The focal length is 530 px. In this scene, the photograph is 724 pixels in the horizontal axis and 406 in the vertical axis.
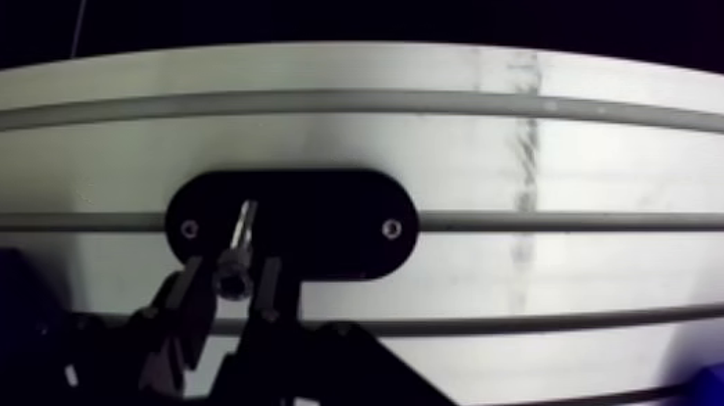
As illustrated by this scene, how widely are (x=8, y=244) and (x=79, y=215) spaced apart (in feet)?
0.147

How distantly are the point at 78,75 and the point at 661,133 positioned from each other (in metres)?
0.263

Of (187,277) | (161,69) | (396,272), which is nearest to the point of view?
(187,277)

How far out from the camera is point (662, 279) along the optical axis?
0.770ft

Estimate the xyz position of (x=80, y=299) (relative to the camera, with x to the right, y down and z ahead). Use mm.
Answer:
(-135, 46, 227)

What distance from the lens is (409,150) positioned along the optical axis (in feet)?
0.708

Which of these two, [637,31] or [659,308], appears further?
[659,308]

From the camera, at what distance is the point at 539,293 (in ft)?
0.765

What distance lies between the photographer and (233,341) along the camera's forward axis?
233mm

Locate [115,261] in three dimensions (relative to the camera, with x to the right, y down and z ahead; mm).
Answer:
(-112, 26, 223)

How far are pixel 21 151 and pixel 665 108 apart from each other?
0.302 m

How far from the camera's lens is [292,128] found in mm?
212

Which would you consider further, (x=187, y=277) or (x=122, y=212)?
(x=122, y=212)

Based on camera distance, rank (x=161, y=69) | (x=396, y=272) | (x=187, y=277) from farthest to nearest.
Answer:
(x=396, y=272) > (x=161, y=69) > (x=187, y=277)

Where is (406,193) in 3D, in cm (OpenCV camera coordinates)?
(1.8, -0.4, 21.1)

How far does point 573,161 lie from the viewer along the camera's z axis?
21.9 cm

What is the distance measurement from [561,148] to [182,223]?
0.536 ft

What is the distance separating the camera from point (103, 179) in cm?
21.4

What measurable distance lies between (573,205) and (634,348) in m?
0.091

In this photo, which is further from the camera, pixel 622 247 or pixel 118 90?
pixel 622 247

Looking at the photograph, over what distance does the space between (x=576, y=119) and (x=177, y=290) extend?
0.571 feet

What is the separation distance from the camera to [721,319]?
244 millimetres

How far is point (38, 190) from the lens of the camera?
0.701 ft
